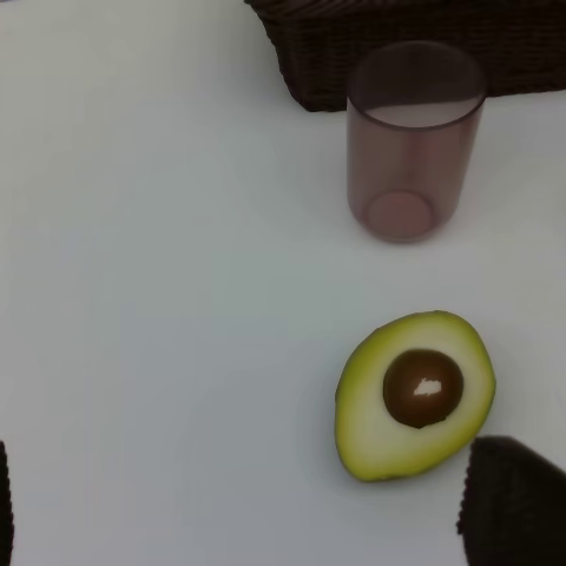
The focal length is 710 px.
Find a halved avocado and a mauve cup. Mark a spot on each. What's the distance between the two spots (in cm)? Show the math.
Halved avocado: pixel (415, 396), depth ≈ 28.9 cm
Mauve cup: pixel (415, 142), depth ≈ 31.7 cm
Gap in the image plane ≈ 10.8 cm
Depth gap = 31.7 - 28.9 = 2.8 cm
Distance = √(gap in the image plane² + depth gap²) = √(10.8² + 2.8²) = 11.2 cm
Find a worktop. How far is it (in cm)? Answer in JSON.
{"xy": [94, 236], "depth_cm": 41.1}
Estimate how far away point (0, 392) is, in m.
0.361
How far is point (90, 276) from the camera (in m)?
0.396
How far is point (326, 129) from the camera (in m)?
0.441
